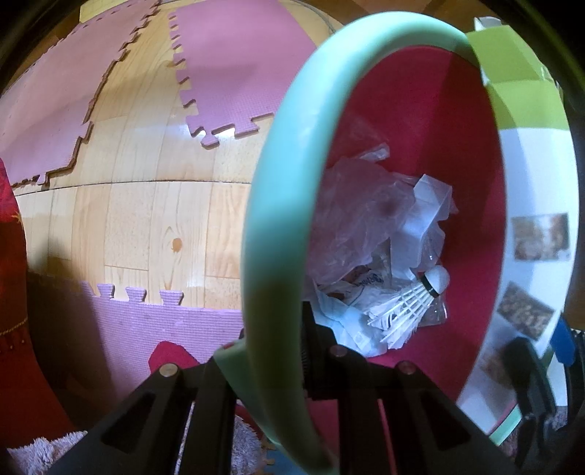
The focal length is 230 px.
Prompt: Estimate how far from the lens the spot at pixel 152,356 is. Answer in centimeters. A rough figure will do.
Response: 27

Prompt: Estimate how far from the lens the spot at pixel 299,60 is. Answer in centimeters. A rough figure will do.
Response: 29

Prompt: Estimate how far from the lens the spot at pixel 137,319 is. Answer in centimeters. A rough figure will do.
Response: 27

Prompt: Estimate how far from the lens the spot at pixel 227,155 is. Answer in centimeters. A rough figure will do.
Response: 28

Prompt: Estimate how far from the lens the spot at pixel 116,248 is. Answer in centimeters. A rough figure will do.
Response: 27

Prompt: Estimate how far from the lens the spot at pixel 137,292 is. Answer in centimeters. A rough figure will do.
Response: 27

